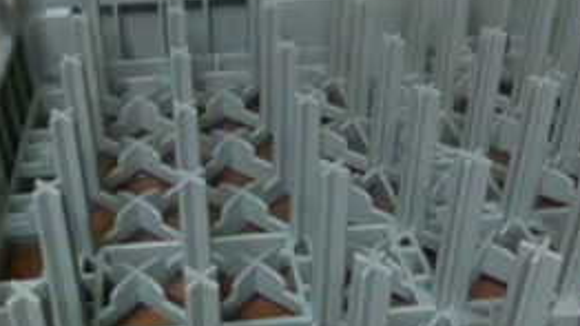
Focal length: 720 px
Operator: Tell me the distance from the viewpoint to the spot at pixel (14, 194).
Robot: 38.1cm
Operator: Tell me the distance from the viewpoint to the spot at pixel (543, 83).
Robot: 32.7cm
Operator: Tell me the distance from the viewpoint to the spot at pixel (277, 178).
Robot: 39.4cm
